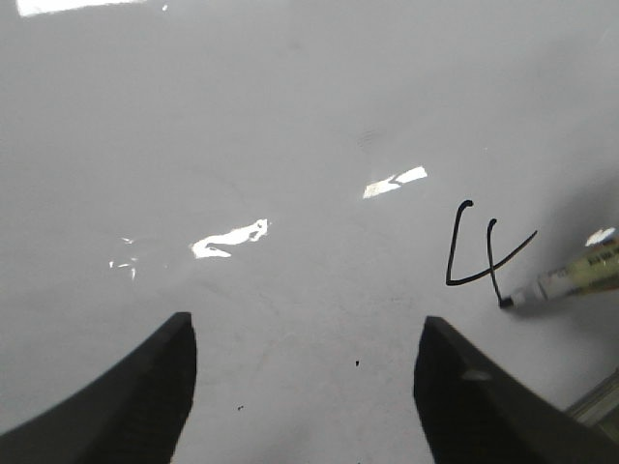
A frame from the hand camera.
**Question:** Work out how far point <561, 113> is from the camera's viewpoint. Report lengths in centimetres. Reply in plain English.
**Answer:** It's roughly 29.3 centimeters from the lens.

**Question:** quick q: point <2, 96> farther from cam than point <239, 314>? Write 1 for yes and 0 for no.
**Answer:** 0

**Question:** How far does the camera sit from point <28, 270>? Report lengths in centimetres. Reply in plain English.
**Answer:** Point <28, 270> sits about 18.0 centimeters away.

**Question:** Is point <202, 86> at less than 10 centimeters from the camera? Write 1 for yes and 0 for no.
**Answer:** 0

